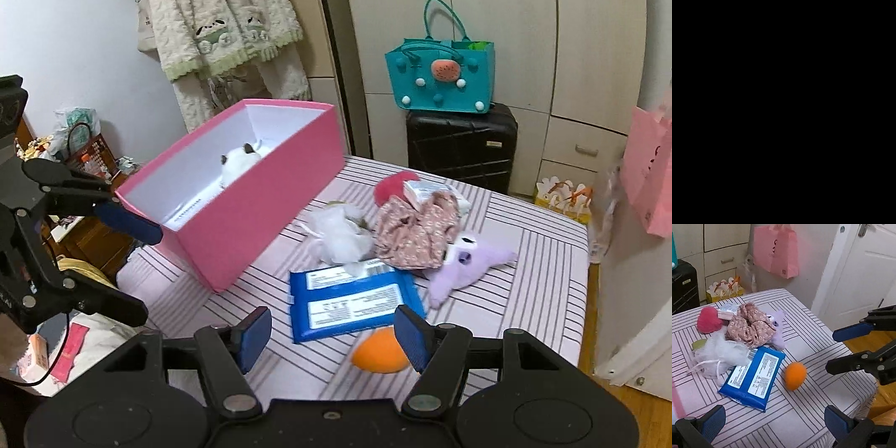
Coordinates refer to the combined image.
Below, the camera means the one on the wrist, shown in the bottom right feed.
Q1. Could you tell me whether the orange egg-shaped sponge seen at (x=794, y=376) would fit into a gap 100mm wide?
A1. Yep

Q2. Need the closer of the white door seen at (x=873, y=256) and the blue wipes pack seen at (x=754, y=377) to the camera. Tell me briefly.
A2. The blue wipes pack is in front.

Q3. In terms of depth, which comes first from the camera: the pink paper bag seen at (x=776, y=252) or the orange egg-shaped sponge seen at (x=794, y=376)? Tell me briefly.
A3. The closer one is the orange egg-shaped sponge.

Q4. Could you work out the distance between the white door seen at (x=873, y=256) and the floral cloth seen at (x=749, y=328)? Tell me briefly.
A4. Straight line: 1046mm.

